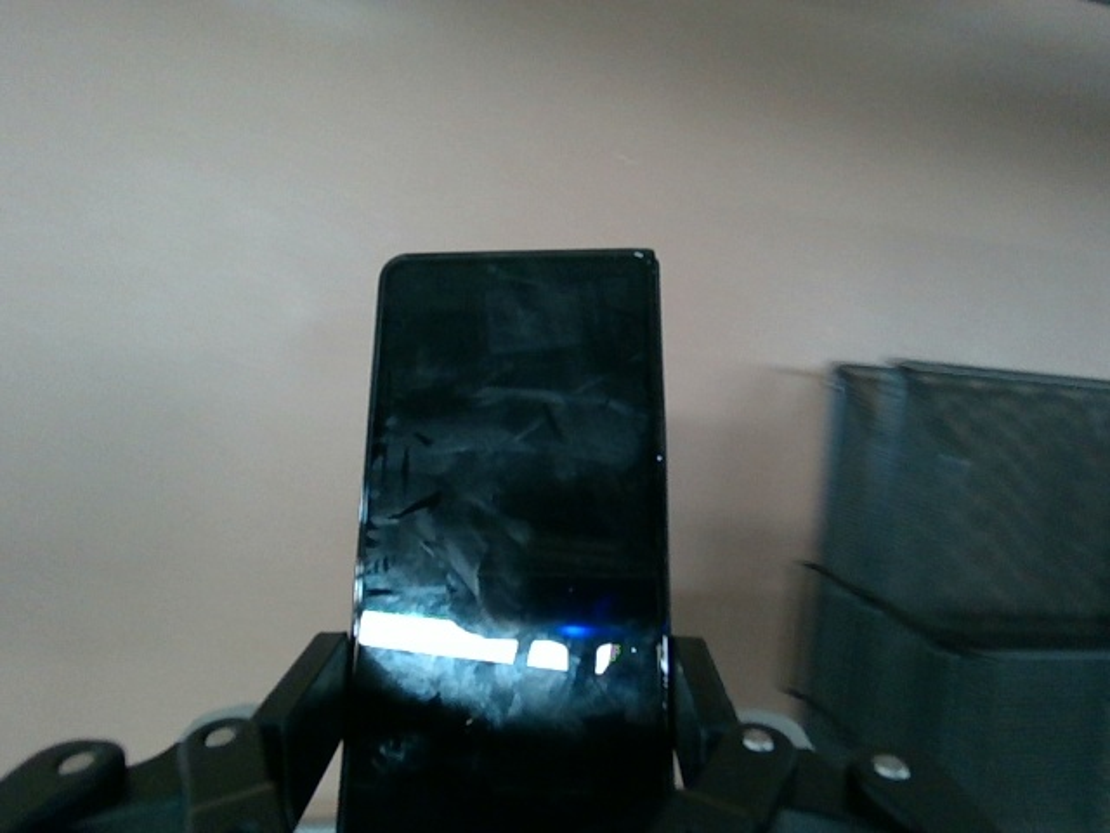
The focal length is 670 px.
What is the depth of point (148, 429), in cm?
39.0
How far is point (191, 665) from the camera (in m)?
0.398
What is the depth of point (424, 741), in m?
0.146
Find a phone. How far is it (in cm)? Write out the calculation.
Location: (510, 710)
Endpoints: (359, 541), (666, 541)
Size in the image = 666 - 359 = 307 px
Actual size ~ 7.1 cm
Depth = focal length * actual size / size in the image = 670 * 7.1 / 307 = 15.5 cm
